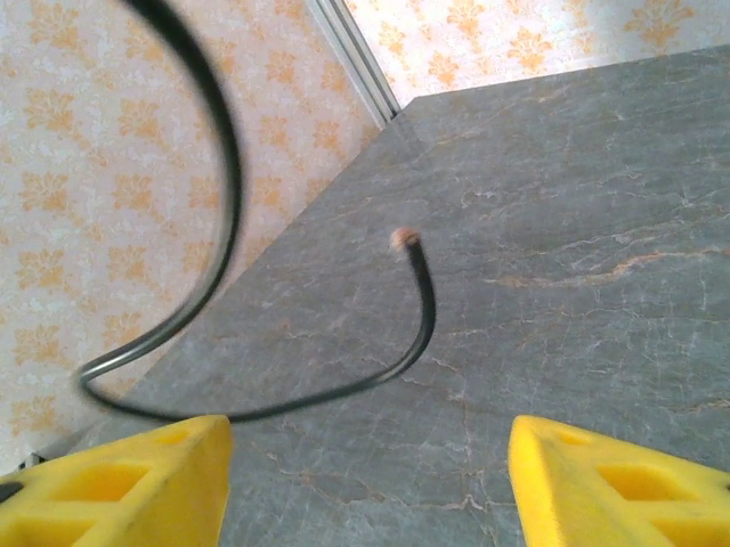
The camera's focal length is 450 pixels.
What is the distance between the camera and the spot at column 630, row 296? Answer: Depth: 11.0in.
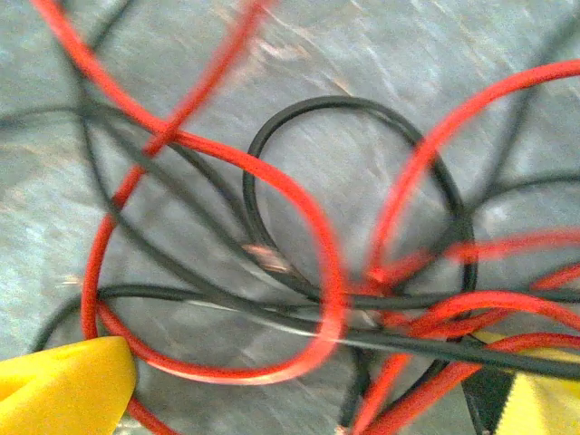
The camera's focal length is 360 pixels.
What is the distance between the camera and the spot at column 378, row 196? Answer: Depth: 3.8in.
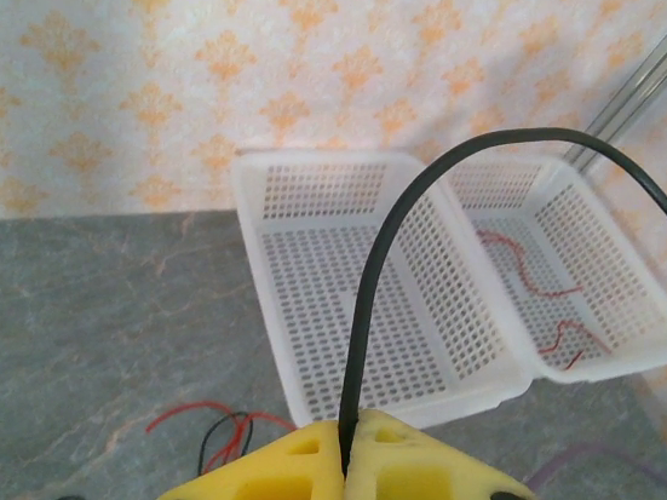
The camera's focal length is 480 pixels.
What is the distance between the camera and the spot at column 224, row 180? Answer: Depth: 23.9in.
